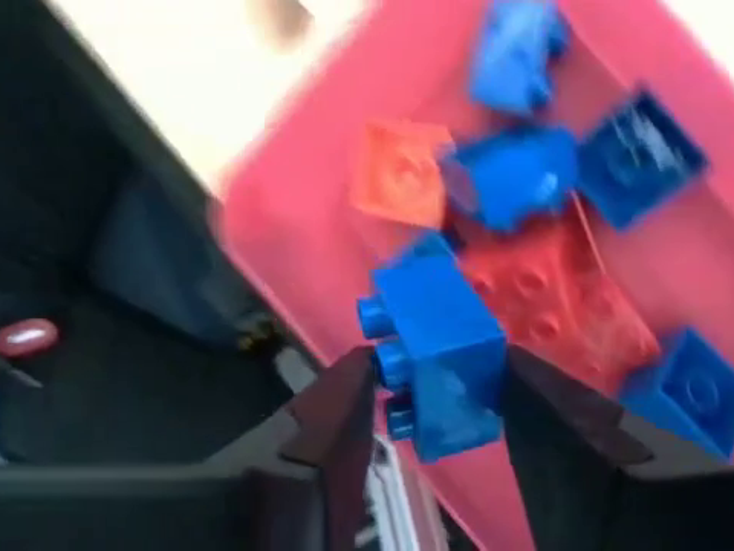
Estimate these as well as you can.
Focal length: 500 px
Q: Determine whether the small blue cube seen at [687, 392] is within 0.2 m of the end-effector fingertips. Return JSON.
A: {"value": true}
